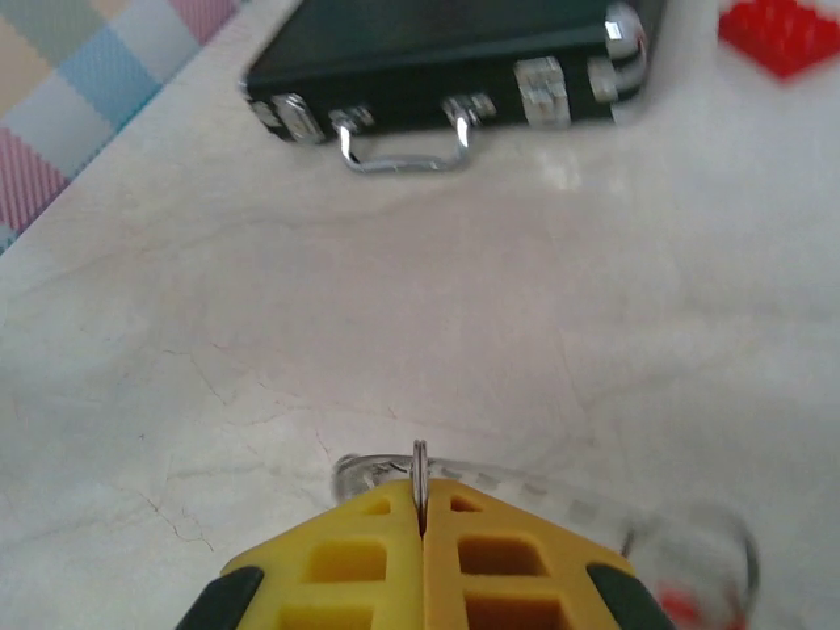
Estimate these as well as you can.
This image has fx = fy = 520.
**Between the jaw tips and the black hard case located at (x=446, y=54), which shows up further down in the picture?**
The jaw tips

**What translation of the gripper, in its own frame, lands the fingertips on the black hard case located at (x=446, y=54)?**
Right: 1.7 cm, then up: 7.8 cm, then forward: 28.7 cm

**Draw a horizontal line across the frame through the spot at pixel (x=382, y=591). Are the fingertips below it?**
No

